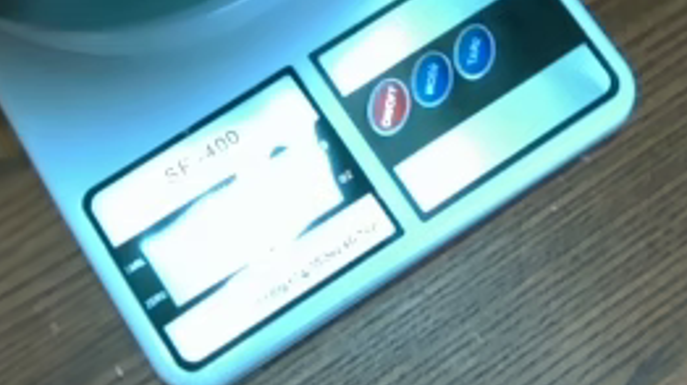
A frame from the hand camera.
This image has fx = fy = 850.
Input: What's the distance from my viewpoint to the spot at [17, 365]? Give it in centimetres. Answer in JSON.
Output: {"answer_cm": 23.4}
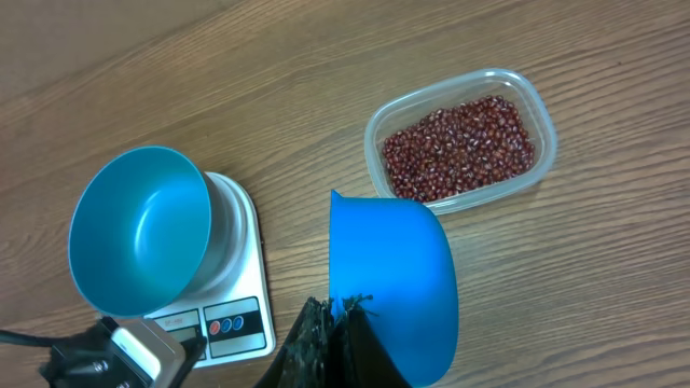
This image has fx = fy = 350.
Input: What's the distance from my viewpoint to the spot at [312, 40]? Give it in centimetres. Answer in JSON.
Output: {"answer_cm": 46.6}
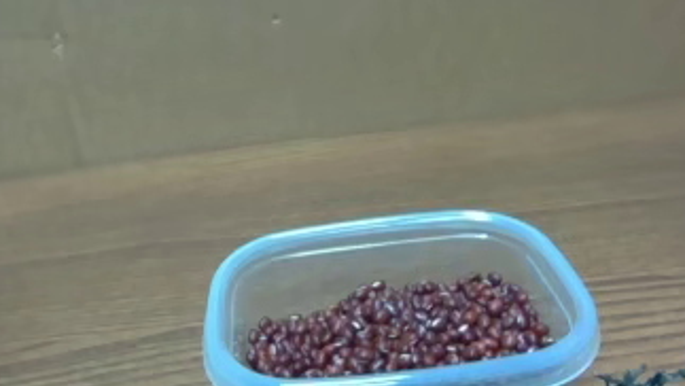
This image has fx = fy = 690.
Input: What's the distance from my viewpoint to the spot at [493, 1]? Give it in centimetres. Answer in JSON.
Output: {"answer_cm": 60.6}
